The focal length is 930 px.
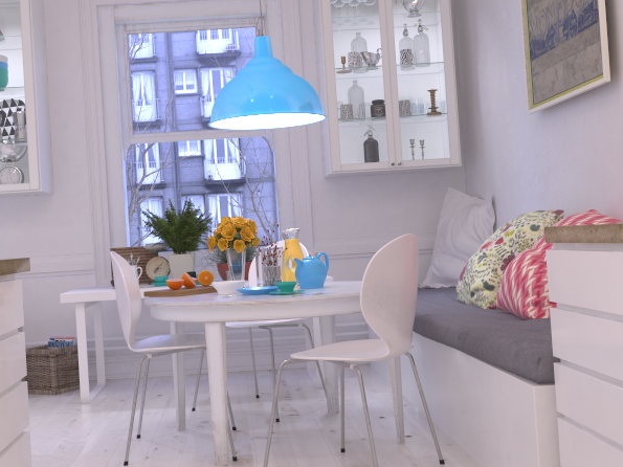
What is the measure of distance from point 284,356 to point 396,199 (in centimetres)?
128

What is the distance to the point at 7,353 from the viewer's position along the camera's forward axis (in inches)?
103

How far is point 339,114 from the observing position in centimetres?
581

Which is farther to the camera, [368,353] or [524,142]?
[524,142]

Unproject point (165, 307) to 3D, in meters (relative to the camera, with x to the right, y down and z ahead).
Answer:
(-0.58, 0.29, 3.65)

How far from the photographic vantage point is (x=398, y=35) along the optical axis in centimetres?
584

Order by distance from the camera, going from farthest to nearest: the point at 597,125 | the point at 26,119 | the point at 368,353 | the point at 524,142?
the point at 26,119 > the point at 524,142 > the point at 597,125 > the point at 368,353

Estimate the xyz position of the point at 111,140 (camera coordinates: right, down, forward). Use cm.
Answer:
(-133, -62, 611)

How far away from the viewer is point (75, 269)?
6.02 metres

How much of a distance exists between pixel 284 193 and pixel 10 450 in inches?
148

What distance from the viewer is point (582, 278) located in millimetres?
2433

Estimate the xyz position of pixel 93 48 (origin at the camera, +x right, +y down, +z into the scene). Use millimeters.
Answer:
(-1447, -1229, 6065)

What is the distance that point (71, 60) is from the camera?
6.05 m

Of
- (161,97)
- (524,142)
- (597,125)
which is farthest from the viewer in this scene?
(161,97)

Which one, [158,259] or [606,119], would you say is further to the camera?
[158,259]

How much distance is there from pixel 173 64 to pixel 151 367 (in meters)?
2.04

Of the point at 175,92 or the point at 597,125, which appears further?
the point at 175,92

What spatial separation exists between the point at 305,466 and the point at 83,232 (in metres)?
3.09

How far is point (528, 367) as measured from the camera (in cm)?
278

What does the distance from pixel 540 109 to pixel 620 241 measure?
2472 mm

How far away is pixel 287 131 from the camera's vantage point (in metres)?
6.21

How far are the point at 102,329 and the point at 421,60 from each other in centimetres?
261

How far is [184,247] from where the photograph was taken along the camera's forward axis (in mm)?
5541
